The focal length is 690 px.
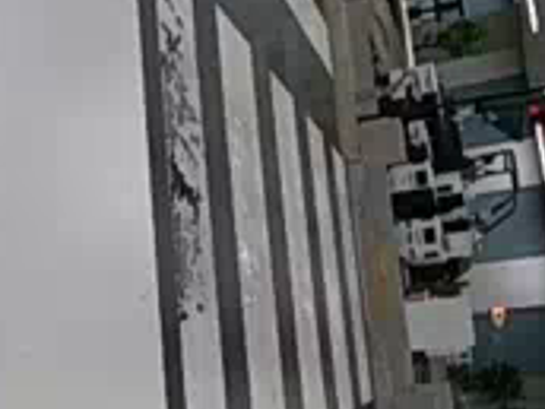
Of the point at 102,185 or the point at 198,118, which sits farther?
the point at 198,118

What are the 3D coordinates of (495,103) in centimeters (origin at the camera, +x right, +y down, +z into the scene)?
(197.7, -90.4, 658.5)

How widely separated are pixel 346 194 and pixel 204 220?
3827mm

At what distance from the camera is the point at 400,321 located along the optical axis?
24.244ft

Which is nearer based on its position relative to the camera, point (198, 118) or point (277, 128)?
point (198, 118)

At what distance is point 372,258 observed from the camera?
7060 millimetres

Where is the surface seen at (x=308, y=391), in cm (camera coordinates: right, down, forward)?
(20.3, 112.3, 412.6)

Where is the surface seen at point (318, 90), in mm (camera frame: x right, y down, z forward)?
(358, -955, 5978)

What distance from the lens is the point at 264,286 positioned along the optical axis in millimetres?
3604

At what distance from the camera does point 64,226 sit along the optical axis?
0.516 metres

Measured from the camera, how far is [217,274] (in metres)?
2.974

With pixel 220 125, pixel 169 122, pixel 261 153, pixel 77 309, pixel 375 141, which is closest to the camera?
pixel 77 309

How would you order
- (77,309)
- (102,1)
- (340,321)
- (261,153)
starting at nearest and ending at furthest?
(77,309) < (102,1) < (261,153) < (340,321)

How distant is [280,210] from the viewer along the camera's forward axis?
4.183 metres

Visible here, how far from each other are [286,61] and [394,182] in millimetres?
4793

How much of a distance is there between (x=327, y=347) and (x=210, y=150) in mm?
2196

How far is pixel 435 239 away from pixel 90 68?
897.5 cm

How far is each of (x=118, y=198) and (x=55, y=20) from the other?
6.33 inches

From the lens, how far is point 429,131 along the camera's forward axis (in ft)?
32.839

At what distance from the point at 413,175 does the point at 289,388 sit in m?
6.057

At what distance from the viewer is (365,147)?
6.903m

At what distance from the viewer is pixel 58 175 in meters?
0.519

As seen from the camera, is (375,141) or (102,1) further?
(375,141)
